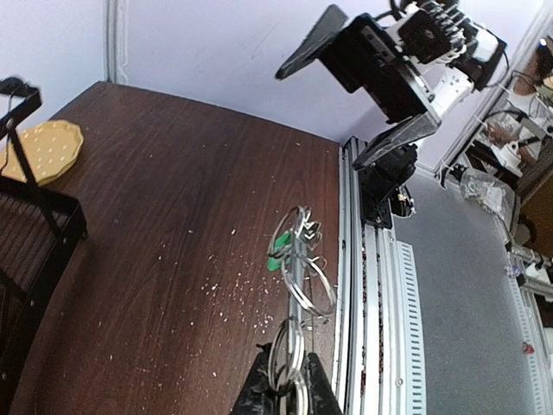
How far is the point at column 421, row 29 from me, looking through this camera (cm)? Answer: 16.3 cm
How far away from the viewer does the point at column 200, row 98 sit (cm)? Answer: 73.6 cm
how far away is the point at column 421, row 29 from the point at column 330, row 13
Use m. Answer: 0.075 m
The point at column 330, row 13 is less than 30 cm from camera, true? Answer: yes
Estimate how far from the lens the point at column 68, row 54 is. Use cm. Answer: 48.6 cm
